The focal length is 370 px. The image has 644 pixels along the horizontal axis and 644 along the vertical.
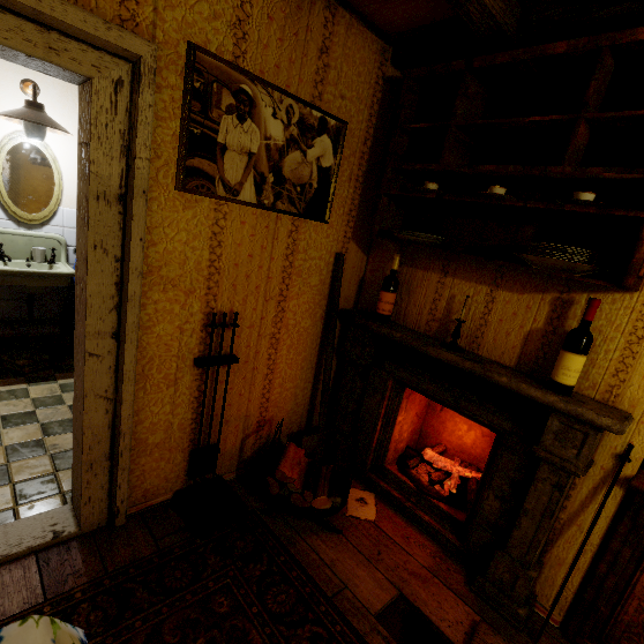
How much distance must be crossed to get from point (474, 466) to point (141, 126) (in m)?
2.85

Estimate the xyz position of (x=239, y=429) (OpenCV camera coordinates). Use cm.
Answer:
(-55, 72, 244)

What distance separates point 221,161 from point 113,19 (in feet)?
1.99

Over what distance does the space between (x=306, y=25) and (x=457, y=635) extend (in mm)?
3128

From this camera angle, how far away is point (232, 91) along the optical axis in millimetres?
1757

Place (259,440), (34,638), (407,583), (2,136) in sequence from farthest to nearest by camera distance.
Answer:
(2,136) → (259,440) → (407,583) → (34,638)

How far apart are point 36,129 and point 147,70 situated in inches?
92.9

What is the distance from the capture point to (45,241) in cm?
357

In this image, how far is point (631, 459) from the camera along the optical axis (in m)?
1.69

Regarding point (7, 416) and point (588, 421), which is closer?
point (588, 421)

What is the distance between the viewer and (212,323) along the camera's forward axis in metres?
1.99

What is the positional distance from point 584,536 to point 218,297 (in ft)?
7.39

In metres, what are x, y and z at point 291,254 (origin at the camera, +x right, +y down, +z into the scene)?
(-0.19, -0.41, 2.28)

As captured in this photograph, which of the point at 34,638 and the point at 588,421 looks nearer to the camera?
the point at 34,638

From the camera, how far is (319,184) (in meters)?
2.26

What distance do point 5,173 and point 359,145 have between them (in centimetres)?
312

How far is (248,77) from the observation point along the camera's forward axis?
179 centimetres

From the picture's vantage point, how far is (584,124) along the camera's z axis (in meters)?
1.60

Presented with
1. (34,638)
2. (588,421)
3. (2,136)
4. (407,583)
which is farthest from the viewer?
(2,136)

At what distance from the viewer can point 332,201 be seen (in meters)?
2.36

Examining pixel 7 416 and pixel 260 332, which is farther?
pixel 7 416

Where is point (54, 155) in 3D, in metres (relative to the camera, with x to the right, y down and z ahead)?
(-2.47, -1.54, 3.46)

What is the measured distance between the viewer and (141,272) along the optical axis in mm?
1680
